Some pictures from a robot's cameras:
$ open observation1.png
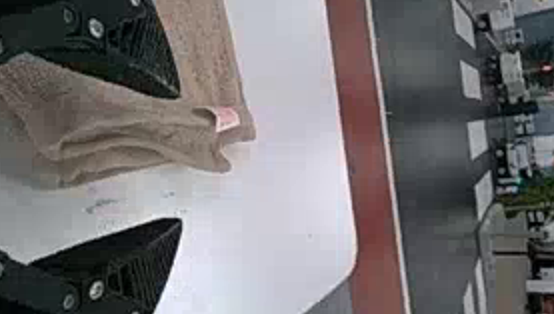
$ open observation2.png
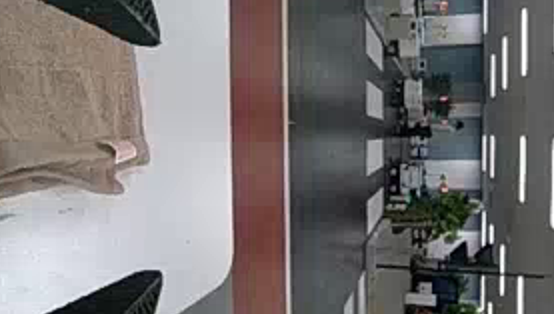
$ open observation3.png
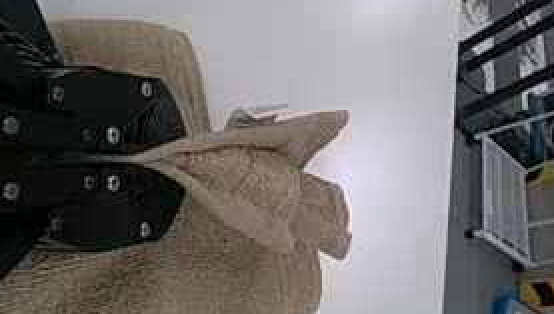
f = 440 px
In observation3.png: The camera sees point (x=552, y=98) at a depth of 2.314 m.
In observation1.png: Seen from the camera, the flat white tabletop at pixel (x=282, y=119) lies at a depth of 0.415 m.
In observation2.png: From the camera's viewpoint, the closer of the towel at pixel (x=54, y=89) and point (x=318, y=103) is the towel at pixel (x=54, y=89).
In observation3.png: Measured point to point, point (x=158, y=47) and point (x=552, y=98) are 2.634 m apart.
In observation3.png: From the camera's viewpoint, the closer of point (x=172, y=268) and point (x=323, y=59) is point (x=172, y=268).
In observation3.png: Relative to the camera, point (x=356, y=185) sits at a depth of 0.385 m.
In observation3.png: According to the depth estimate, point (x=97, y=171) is 0.168 m from the camera.
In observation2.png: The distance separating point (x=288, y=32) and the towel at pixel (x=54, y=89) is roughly 3.291 m.
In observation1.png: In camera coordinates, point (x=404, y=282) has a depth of 3.229 m.
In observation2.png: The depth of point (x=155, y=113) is 0.459 m.
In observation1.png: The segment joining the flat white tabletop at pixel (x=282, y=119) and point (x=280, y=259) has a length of 0.129 m.
